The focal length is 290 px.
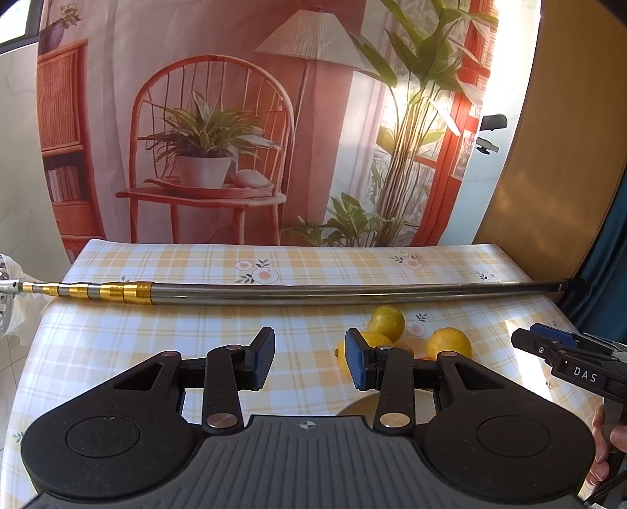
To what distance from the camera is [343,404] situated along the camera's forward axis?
280 millimetres

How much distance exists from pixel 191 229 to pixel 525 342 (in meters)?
0.779

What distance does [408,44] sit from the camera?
1.693 feet

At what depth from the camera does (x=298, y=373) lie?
303 mm

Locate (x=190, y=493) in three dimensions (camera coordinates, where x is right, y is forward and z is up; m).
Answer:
(-0.021, 0.037, -0.041)

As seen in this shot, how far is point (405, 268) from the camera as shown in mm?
498

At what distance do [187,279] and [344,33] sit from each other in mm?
599

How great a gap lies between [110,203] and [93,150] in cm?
16.2

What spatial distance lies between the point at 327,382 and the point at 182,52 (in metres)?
0.692

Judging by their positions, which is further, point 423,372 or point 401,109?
point 401,109

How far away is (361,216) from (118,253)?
61.2cm

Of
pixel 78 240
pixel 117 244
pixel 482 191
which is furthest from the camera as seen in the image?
pixel 482 191

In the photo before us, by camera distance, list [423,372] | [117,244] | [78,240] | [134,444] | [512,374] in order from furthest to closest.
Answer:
1. [78,240]
2. [117,244]
3. [512,374]
4. [423,372]
5. [134,444]

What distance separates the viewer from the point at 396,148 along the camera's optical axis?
2.253 ft

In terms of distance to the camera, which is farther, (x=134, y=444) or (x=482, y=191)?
(x=482, y=191)

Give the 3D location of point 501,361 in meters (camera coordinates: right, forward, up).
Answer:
(0.280, 0.341, -0.139)

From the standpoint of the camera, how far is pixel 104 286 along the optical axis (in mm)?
321

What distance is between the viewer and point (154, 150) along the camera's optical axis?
0.612m

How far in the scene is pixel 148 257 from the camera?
0.424 metres

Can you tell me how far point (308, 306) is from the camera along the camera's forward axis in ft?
1.274

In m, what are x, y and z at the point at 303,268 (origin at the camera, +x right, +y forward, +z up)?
(-0.007, 0.460, -0.005)

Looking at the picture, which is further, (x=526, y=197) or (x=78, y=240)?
(x=78, y=240)

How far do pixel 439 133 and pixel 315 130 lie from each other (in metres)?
0.331
